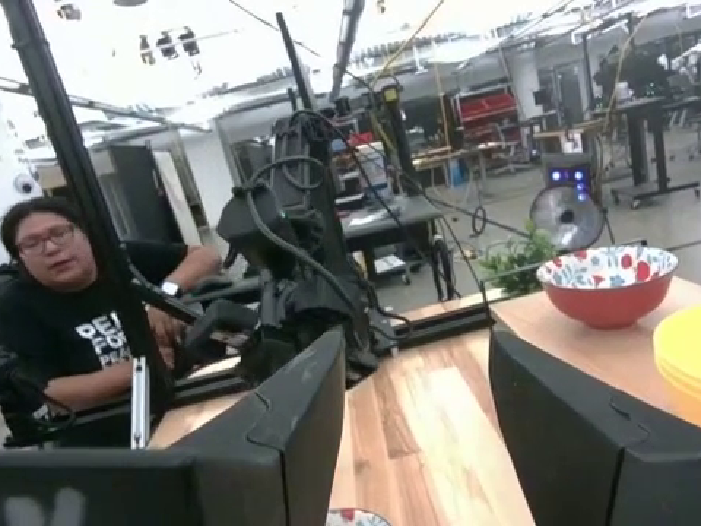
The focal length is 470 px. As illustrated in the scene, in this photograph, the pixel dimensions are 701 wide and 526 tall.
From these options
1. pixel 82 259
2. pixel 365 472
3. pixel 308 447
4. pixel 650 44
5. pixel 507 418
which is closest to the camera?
pixel 308 447

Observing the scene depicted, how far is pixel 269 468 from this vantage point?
0.054 m

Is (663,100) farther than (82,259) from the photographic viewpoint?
Yes

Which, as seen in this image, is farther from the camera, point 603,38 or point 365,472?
point 603,38

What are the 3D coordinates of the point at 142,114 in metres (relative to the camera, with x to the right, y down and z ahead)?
(-2.004, -1.429, 4.650)

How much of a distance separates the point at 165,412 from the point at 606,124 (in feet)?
16.636

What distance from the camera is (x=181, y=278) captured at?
1392 mm

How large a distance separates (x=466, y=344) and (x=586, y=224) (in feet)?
10.757

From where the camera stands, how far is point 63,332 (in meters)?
1.103

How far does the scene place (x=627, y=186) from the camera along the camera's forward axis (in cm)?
455.2

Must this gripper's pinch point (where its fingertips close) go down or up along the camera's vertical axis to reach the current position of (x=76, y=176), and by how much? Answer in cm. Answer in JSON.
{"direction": "up", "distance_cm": 15.3}

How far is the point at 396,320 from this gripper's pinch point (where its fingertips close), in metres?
0.834

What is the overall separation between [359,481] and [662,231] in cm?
404.5

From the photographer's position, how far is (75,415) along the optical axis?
869 mm

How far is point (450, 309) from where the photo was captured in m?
0.961

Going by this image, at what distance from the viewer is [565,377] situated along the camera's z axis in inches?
3.05

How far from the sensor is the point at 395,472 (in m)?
0.537

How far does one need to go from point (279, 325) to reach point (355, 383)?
12.8 centimetres

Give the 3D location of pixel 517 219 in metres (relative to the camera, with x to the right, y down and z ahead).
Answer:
(1.649, -0.423, 4.599)

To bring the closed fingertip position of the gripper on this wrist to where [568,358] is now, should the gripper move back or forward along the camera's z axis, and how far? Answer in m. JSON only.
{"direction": "forward", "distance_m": 0.287}

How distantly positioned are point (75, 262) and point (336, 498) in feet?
2.885

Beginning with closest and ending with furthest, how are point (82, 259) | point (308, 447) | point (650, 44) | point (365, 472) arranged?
point (308, 447) → point (365, 472) → point (82, 259) → point (650, 44)

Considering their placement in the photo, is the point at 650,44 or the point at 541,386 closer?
the point at 541,386

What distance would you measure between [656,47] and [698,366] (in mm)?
5526

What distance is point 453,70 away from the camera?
4.646 metres

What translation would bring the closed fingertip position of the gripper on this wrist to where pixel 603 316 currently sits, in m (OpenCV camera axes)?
(0.204, 0.027, 0.290)

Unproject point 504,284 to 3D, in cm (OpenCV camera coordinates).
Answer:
(25.5, 3.5, 77.3)
